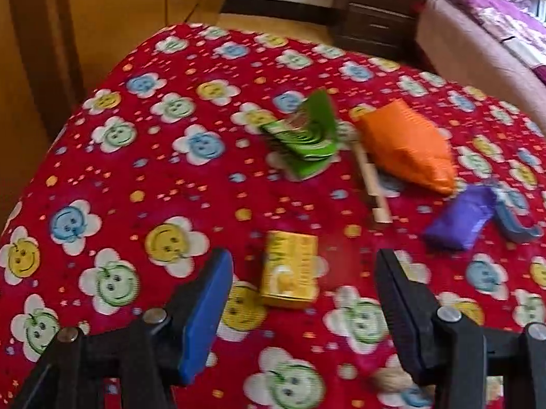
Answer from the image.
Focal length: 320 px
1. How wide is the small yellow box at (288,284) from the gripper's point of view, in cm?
approximately 2.6 cm
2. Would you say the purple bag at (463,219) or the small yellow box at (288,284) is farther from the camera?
the purple bag
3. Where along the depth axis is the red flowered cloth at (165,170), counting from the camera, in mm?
approximately 209 mm
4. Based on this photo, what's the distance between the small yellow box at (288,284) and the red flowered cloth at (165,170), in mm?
approximately 121 mm
